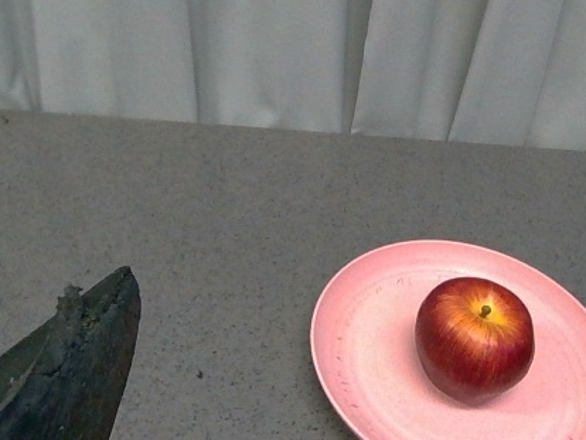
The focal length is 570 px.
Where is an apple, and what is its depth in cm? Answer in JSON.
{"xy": [474, 326], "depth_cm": 36.9}
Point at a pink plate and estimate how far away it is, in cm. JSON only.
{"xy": [547, 432], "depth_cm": 38.1}
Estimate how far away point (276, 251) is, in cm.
53.3
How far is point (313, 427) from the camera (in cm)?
38.1
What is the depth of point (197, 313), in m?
0.46
